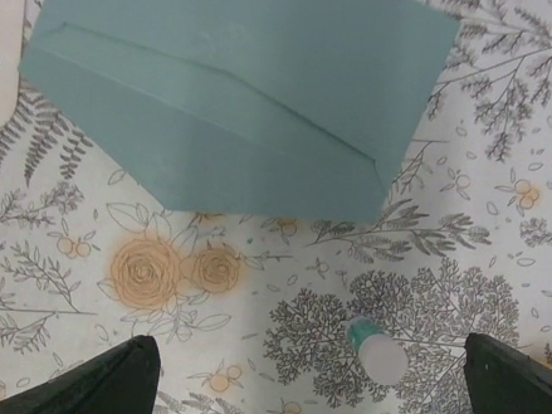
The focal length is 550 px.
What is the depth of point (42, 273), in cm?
31.3
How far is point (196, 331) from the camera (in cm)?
32.1
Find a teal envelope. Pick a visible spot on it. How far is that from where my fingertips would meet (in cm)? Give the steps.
Where the fingertips would meet: pixel (310, 346), depth ≈ 14.9 cm
Teal envelope: pixel (243, 78), depth ≈ 30.9 cm
Forward = object depth − fingertip depth = 30.9 − 14.9 = 16.0 cm
Right of the fingertips ≈ -3.9 cm
Down from the fingertips ≈ -13.2 cm
Distance = √(forward² + right² + down²) = √(16.0² + (-3.9)² + (-13.2)²) = 21.1 cm
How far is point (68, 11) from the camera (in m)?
0.30
